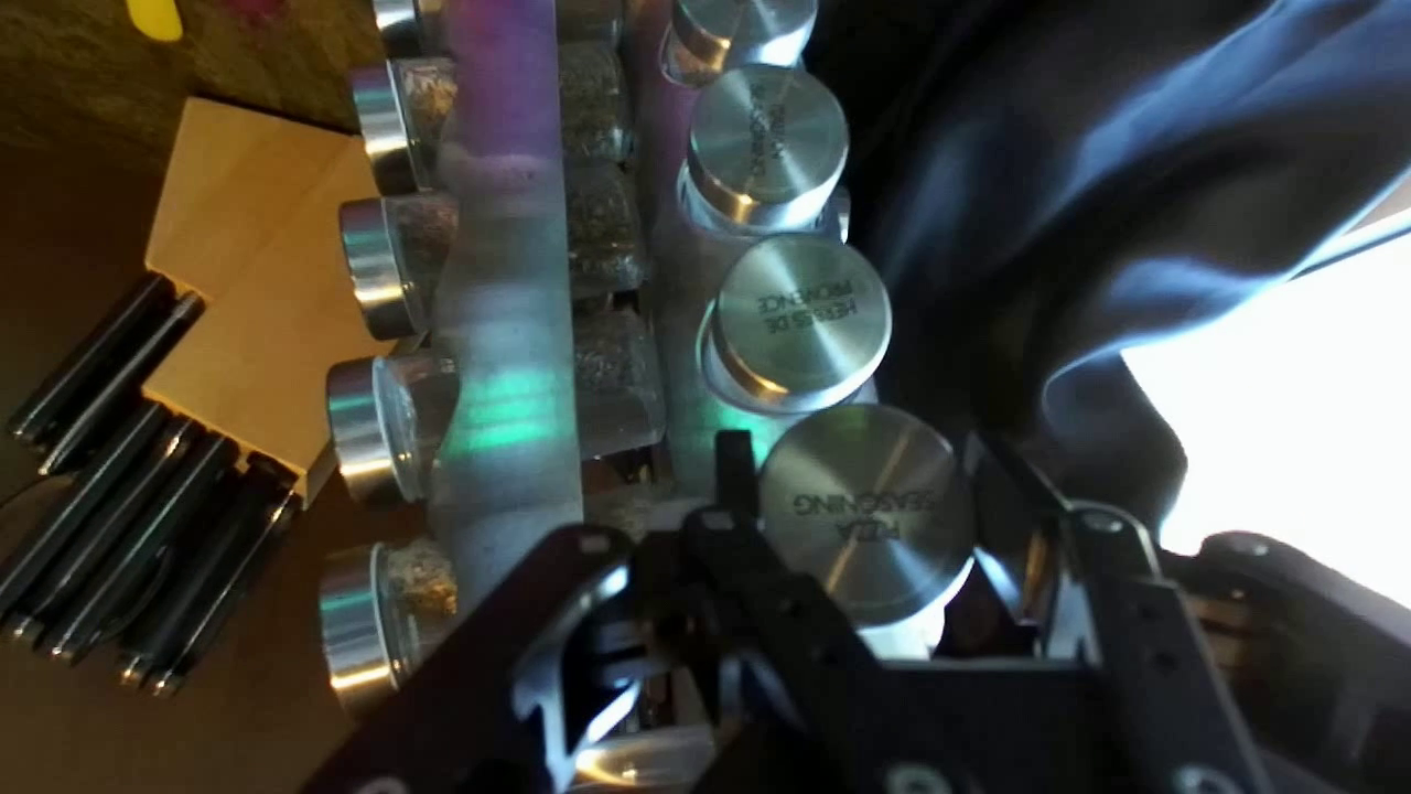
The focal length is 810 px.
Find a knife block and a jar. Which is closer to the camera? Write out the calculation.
Knife block: at (255, 275), depth ≈ 45.4 cm
Jar: at (865, 512), depth ≈ 14.9 cm
Compare the depths: 14.9 < 45.4
Answer: jar
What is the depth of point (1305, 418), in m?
0.478
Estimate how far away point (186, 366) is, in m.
0.425
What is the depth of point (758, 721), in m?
0.089
